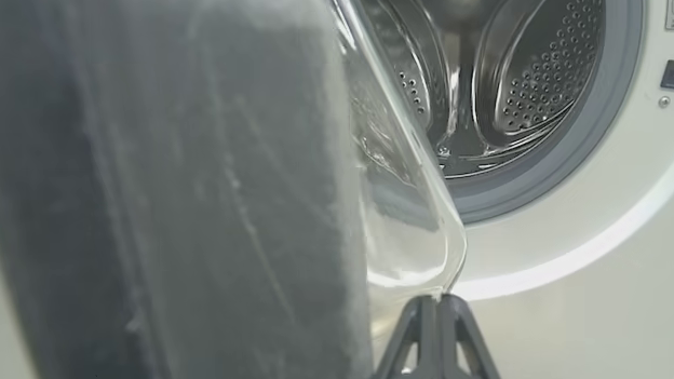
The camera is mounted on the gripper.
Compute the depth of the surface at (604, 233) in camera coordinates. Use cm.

44.8 centimetres

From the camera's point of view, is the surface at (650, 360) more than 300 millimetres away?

Yes

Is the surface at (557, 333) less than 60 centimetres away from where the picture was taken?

Yes

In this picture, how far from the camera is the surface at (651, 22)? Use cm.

36.9 centimetres

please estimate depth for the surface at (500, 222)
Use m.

0.486 metres

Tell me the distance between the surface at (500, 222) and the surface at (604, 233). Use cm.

9.4 centimetres

